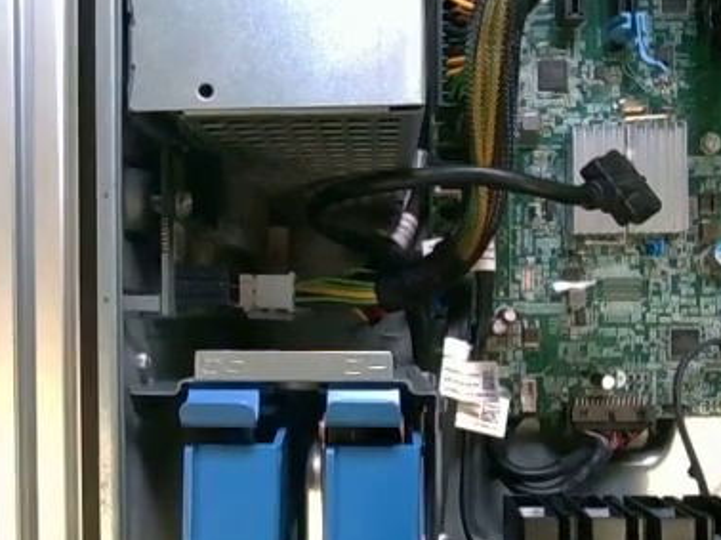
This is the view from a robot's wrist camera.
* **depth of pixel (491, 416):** 24.1 centimeters
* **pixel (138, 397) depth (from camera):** 16.3 centimeters
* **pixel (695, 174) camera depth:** 30.2 centimeters
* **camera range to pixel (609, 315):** 30.0 centimeters
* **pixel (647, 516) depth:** 22.5 centimeters
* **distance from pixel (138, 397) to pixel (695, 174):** 23.8 centimeters
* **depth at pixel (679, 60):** 30.6 centimeters
